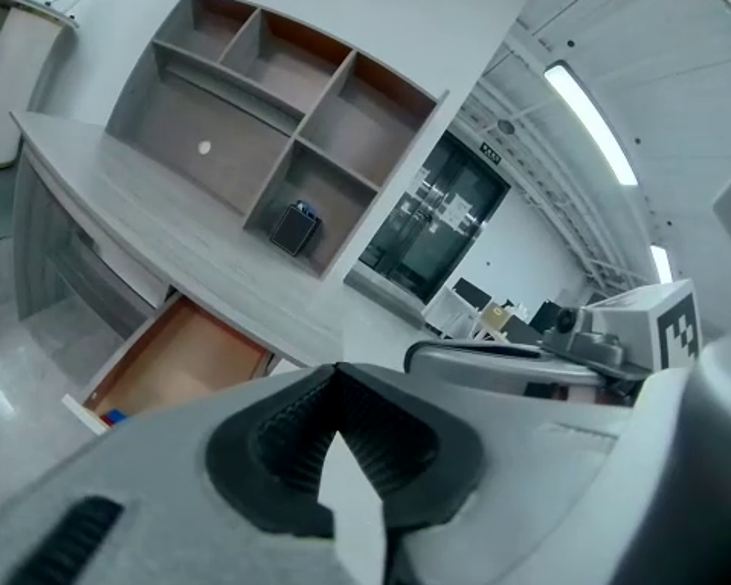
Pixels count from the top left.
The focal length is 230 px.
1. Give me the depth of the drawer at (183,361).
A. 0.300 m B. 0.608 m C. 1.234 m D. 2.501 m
A.
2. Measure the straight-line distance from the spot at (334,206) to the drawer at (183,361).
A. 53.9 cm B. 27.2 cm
A.
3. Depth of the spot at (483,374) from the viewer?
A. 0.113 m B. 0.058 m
A.
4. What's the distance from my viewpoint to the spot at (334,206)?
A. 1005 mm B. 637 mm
B.
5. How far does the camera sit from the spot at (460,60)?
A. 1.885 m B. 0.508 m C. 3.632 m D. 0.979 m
B.
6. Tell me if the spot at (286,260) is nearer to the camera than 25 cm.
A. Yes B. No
B.
